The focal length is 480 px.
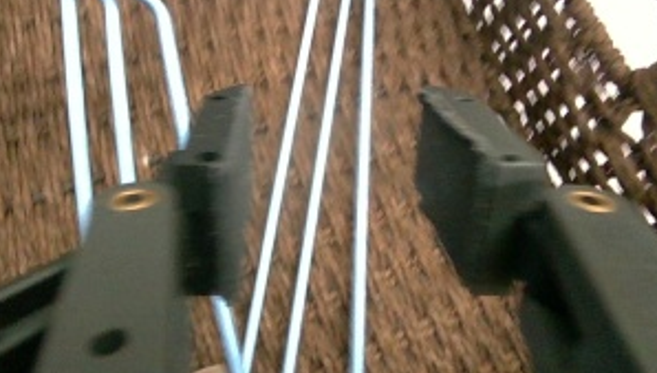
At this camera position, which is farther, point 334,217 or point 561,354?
point 334,217

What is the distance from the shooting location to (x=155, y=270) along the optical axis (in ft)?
0.20

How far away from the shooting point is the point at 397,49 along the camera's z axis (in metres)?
0.23

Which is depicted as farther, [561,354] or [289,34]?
[289,34]

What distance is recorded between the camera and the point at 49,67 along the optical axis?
18.8 centimetres

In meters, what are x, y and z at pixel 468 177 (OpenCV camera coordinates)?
(0.026, -0.002, 0.090)

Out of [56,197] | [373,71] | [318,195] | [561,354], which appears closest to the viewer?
[561,354]

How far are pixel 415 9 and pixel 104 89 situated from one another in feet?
0.51

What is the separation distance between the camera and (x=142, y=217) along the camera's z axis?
73 millimetres

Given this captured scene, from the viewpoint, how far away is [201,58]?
206 mm

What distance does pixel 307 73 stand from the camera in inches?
8.58

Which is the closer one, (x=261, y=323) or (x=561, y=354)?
(x=561, y=354)

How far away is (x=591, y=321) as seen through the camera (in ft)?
0.21

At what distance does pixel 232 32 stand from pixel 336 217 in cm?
9.6

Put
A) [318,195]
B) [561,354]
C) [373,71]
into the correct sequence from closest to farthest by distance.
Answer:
[561,354], [318,195], [373,71]

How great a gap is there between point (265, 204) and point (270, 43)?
76 millimetres

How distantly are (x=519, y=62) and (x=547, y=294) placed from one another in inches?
6.86

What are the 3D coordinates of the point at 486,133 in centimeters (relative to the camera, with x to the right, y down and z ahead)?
(3.0, -1.0, 9.3)

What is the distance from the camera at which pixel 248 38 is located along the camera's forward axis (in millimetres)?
215

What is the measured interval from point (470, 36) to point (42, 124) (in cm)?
20.3

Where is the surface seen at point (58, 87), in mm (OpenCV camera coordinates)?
(-110, -40, 186)

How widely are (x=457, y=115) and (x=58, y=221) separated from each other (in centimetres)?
14.8

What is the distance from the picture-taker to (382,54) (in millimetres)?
231
